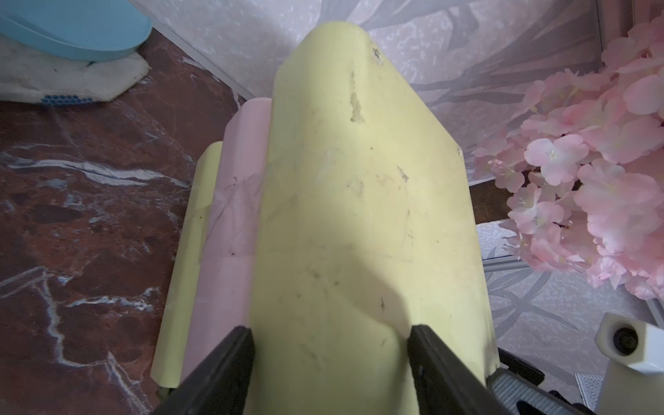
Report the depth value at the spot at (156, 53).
Roughly 28.7 centimeters from the viewpoint.
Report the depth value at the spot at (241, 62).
Roughly 35.6 centimeters from the viewpoint.
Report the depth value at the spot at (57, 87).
Roughly 20.8 centimeters from the viewpoint.
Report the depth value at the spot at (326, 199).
Roughly 9.1 centimeters from the viewpoint.
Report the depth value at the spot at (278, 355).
Roughly 8.2 centimeters from the viewpoint.
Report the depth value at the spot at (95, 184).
Roughly 21.4 centimeters from the viewpoint.
